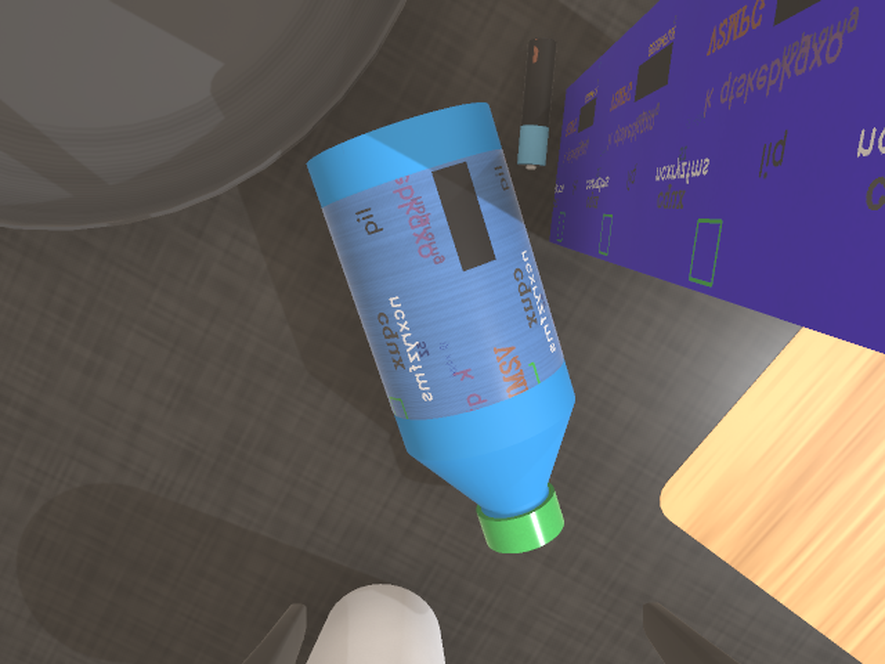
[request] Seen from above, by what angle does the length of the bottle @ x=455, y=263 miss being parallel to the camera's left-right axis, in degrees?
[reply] Approximately 72°.
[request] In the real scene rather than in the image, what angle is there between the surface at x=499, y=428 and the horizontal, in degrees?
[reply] Approximately 7°.
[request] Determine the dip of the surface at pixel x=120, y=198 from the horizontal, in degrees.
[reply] Approximately 36°.
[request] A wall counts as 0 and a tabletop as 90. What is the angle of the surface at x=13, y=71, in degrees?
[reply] Approximately 90°.
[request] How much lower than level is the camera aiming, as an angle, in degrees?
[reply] Approximately 79°.
